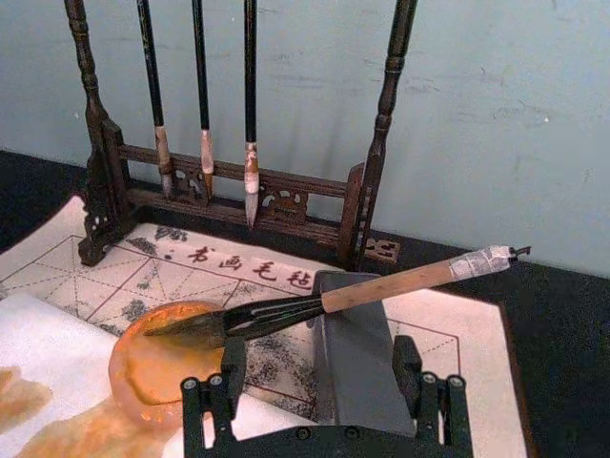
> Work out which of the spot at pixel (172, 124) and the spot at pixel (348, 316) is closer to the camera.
the spot at pixel (348, 316)
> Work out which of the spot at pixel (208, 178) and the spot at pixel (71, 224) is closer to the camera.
the spot at pixel (208, 178)
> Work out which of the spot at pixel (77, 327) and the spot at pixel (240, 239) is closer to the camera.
the spot at pixel (77, 327)
